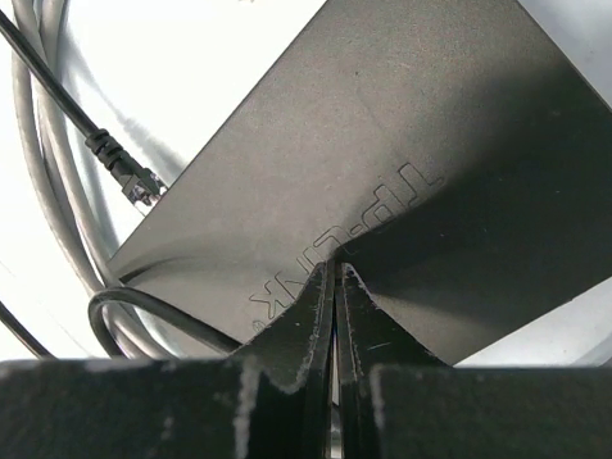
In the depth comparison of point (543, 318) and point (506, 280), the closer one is point (506, 280).
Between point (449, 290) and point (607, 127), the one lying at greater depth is point (449, 290).
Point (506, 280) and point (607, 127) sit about 5 cm from each other.
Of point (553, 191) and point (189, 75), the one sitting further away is point (189, 75).
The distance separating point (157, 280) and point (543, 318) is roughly 13 cm.
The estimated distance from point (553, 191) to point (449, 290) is 4 cm.
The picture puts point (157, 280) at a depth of 18 cm.
